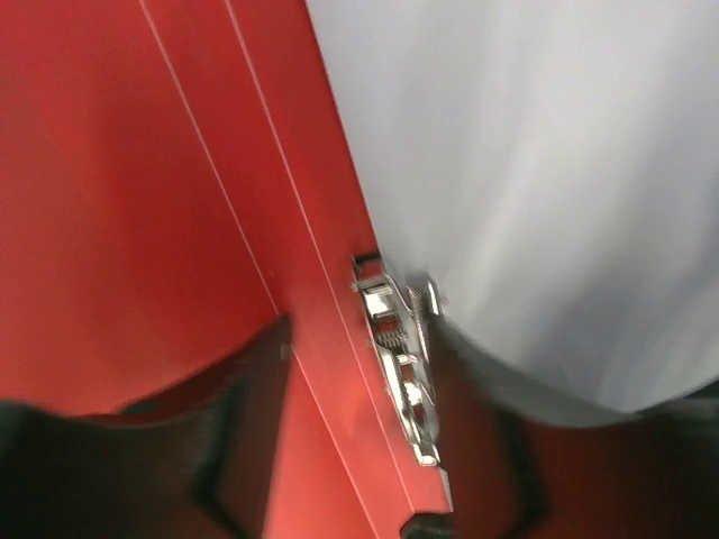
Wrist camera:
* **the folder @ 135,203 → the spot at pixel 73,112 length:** 27 millimetres.
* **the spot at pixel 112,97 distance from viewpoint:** 114 millimetres.
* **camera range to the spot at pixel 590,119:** 136 millimetres.
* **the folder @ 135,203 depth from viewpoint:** 126 millimetres.
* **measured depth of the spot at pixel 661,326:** 171 millimetres.
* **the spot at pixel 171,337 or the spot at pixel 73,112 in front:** The spot at pixel 73,112.
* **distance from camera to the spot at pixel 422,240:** 145 millimetres.
